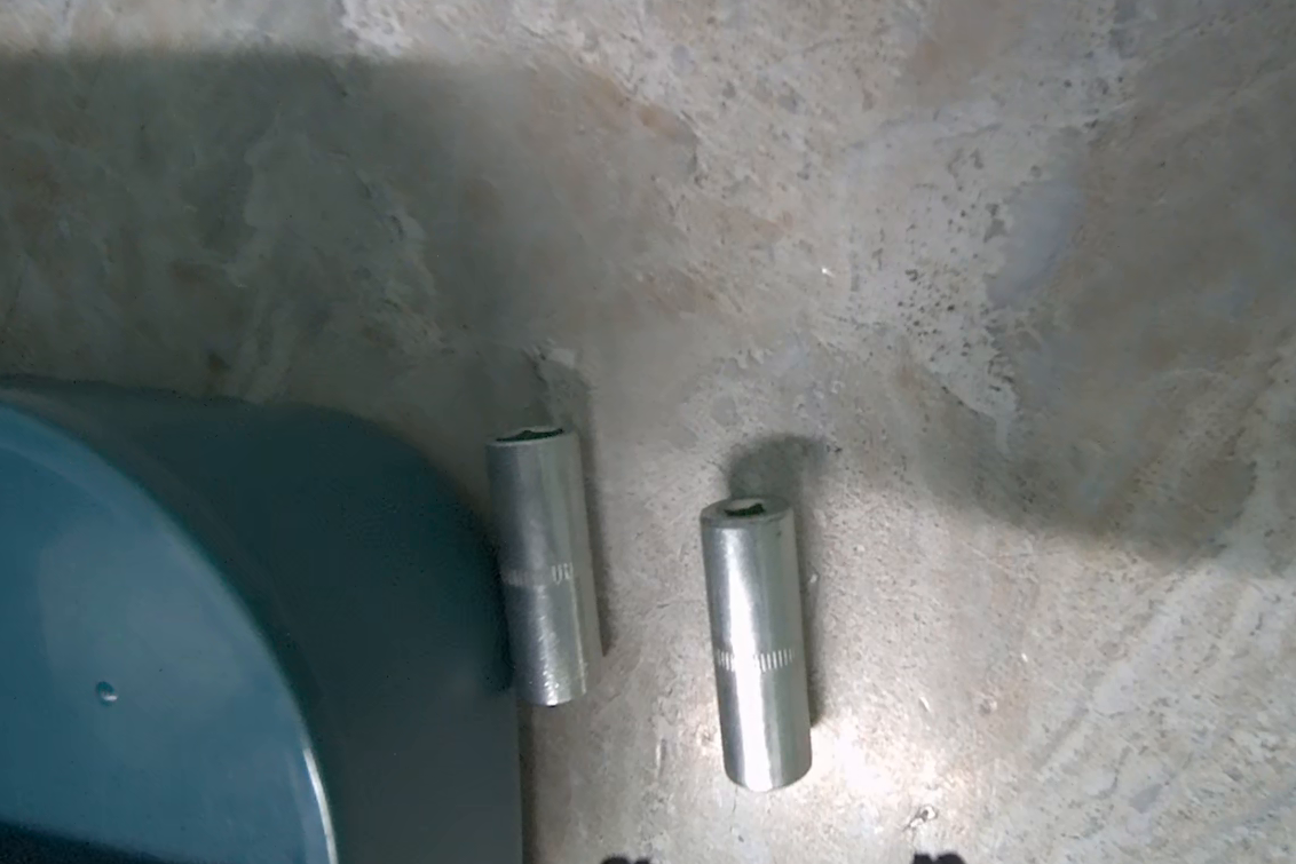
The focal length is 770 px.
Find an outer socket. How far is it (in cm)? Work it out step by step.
Location: (752, 560)
Edge pixels: (713, 647), (802, 639)
Size in the image = sqrt((802 - 713)^2 + (647 - 639)^2) = 89 px
Physical size: about 1.5 cm
Distance = focal length * physical size / size in the image = 770 * 1.5 / 89 = 13.0 cm
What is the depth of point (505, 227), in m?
0.140
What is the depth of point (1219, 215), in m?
0.118
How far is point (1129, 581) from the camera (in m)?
0.131
